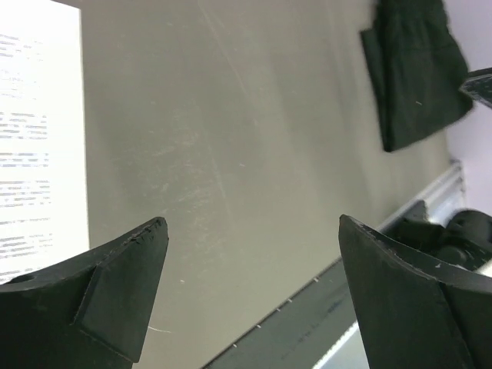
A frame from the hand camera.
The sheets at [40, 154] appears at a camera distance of 9.2 inches.
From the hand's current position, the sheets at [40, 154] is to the left.
